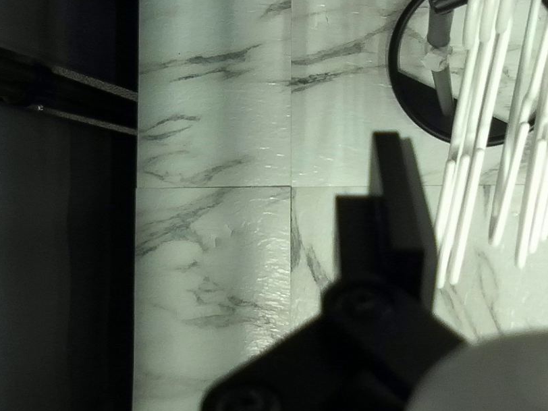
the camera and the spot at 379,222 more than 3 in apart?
yes
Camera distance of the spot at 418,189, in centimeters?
12.8 cm
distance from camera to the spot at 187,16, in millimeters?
728 mm
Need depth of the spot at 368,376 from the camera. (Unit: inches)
4.1 in
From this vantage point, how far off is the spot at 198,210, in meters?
0.718 m
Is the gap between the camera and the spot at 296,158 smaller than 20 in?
no
